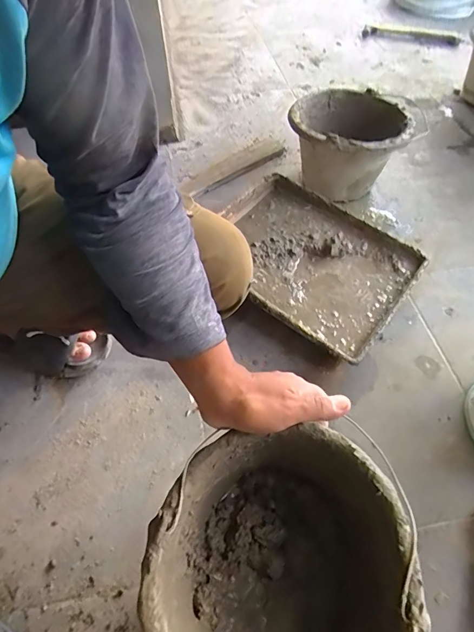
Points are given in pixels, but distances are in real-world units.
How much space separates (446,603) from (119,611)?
37.1cm

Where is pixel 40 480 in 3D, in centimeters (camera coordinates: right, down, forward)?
(-26.6, 22.4, 52.3)

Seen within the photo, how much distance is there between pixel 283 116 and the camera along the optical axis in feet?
3.545

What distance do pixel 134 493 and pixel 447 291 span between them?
62.9 cm

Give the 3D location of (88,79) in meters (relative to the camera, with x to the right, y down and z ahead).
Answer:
(-0.094, -0.150, 0.244)

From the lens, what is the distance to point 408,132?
770 mm

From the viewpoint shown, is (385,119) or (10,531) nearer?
(10,531)

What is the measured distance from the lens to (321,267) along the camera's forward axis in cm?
71.2

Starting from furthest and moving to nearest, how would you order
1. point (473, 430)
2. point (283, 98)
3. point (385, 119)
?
point (283, 98) > point (385, 119) > point (473, 430)

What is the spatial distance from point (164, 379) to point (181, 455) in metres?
0.126

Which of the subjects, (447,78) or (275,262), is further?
(447,78)

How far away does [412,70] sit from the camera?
3.895 feet

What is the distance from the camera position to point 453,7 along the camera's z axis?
144.1 cm

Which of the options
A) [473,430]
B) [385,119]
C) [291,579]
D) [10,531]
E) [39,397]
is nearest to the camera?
[291,579]

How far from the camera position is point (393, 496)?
333mm

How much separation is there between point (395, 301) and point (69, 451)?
1.838 feet

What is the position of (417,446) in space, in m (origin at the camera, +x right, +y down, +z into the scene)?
(0.257, 0.184, 0.545)

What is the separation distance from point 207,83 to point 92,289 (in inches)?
42.22

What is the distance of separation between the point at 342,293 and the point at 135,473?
43.9 cm

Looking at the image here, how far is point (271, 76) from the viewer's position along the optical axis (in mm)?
1254

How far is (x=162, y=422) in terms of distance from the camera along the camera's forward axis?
0.572 meters

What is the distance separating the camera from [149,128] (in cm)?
30.2
